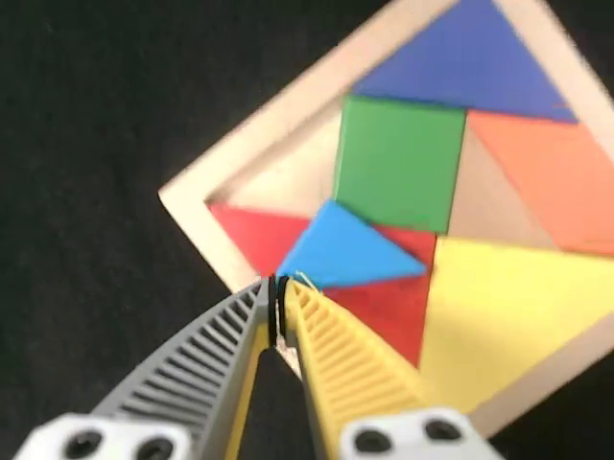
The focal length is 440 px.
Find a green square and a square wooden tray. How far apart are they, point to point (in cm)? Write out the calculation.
Green square: at (397, 164), depth ≈ 13.1 cm
Square wooden tray: at (184, 203), depth ≈ 13.5 cm
Gap across the image ≈ 6.6 cm
Depth gap = 13.5 − 13.1 = 0.4 cm
Distance = √(gap across the image² + depth gap²) = √(6.6² + 0.4²) = 6.6 cm
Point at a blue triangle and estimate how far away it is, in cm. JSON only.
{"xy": [347, 251], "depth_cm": 12.8}
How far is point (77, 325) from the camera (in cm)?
14.4
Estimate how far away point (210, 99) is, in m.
0.138
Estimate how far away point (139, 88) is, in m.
0.139
